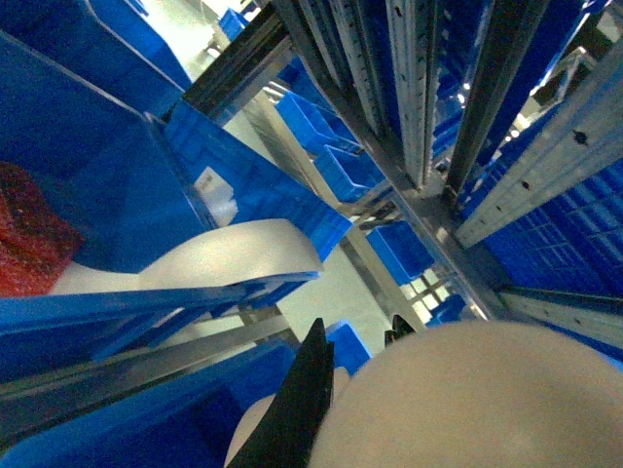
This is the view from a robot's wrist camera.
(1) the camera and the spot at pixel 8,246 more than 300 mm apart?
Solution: yes
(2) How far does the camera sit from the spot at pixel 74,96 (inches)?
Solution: 20.9 in
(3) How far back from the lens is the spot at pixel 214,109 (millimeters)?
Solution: 807 mm
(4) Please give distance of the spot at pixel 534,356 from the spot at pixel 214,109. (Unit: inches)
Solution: 33.1 in
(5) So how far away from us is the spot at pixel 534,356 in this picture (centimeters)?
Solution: 6.1 cm
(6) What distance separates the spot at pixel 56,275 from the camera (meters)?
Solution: 0.484 m
